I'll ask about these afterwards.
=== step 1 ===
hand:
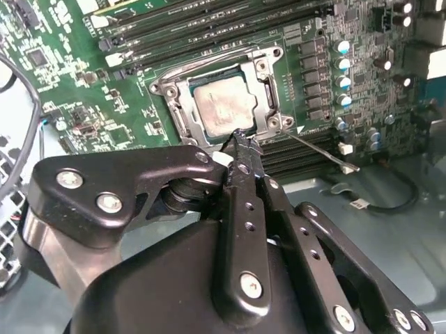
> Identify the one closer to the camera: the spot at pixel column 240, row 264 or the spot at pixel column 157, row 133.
the spot at pixel column 240, row 264
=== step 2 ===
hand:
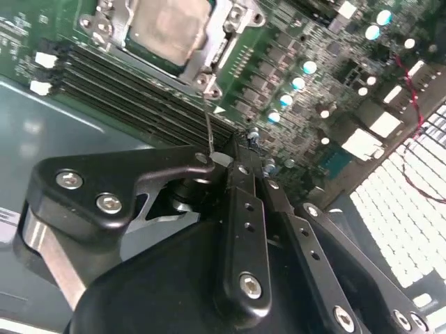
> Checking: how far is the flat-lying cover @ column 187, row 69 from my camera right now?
I'd estimate 0.184 meters.
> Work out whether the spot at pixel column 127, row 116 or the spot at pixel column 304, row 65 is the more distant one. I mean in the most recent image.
The more distant is the spot at pixel column 127, row 116.
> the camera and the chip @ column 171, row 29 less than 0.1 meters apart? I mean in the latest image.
nope
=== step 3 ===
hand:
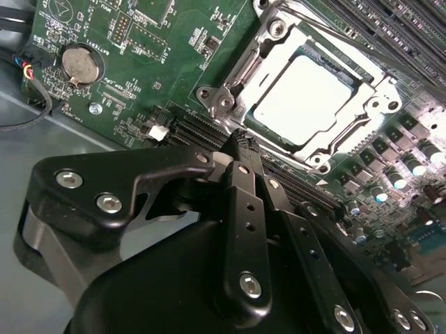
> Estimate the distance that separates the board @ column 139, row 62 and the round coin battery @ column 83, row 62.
It's about 0.030 meters.
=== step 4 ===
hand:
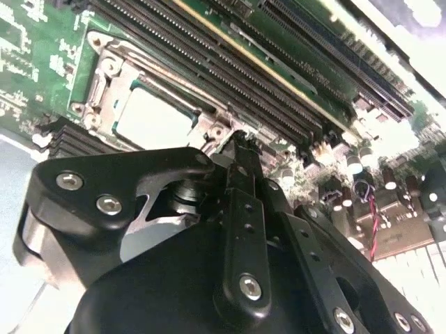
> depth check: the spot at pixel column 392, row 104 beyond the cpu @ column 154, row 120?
nope
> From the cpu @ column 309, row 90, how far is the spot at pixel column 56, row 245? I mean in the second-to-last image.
They're about 0.134 meters apart.
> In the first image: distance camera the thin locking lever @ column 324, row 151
Roughly 0.236 meters.
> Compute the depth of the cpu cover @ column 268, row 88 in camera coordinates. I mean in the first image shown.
Looks like 0.208 meters.
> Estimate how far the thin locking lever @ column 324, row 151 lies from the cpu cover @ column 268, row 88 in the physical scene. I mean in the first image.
Estimated: 0.075 meters.
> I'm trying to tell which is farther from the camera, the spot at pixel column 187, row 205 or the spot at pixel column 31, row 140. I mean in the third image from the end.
Probably the spot at pixel column 31, row 140.
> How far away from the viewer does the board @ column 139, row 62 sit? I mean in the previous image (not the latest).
0.154 meters.
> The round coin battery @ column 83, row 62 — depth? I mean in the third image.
I'd say 0.150 meters.
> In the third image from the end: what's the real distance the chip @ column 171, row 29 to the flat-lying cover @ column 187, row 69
Close to 0.026 meters.
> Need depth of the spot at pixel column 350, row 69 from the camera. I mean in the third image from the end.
The spot at pixel column 350, row 69 sits about 0.187 meters away.
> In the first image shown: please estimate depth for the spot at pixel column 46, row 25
0.188 meters, roughly.
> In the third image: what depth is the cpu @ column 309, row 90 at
Looks like 0.149 meters.
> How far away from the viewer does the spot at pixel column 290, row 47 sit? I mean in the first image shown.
About 0.196 meters.
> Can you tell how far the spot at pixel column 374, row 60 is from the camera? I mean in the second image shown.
The depth is 0.183 meters.
